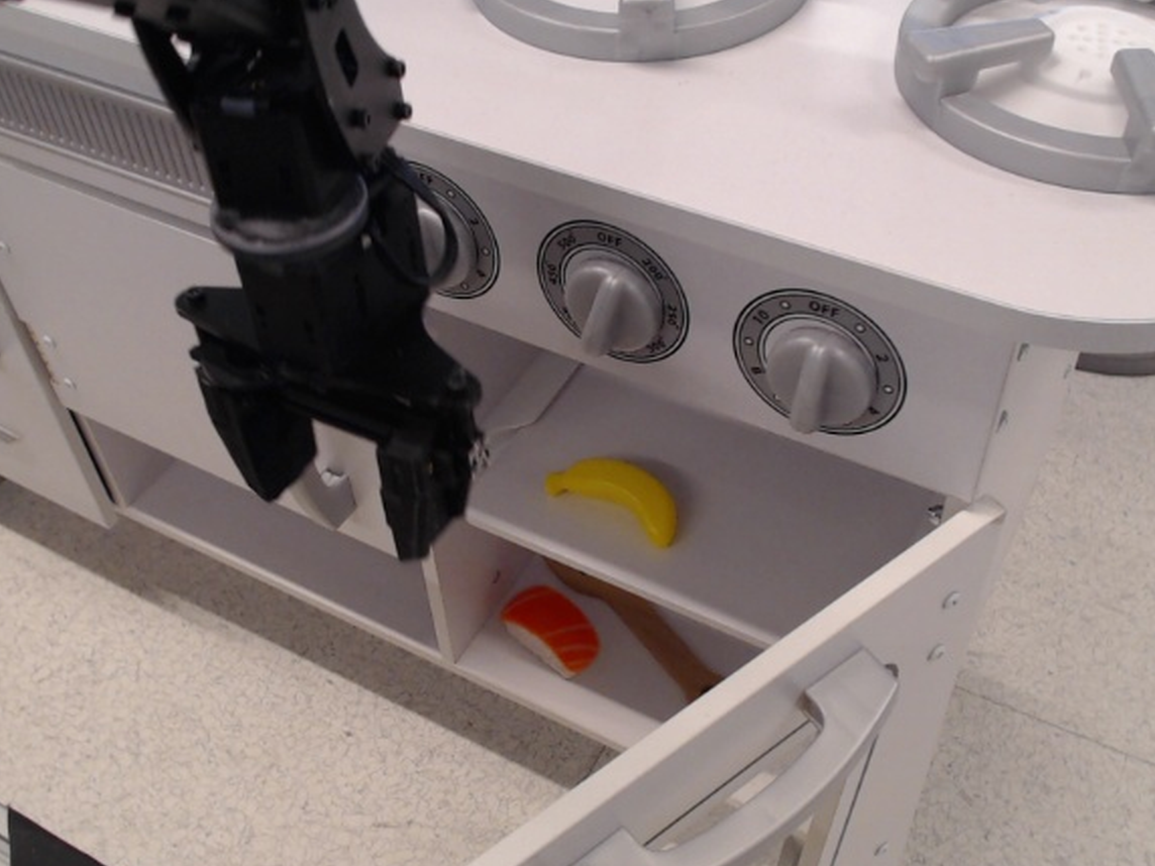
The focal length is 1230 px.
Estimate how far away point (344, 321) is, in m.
0.325
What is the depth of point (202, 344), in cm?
37.2
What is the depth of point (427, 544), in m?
0.360
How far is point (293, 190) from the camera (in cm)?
29.4
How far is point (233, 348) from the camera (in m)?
0.359
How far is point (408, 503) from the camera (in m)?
0.344
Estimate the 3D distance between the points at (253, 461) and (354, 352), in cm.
6.5
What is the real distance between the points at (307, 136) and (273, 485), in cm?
13.7
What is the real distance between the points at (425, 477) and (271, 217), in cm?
8.1
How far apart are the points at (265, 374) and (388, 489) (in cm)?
5.3
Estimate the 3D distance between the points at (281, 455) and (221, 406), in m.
0.030
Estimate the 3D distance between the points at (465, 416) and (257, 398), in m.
0.077
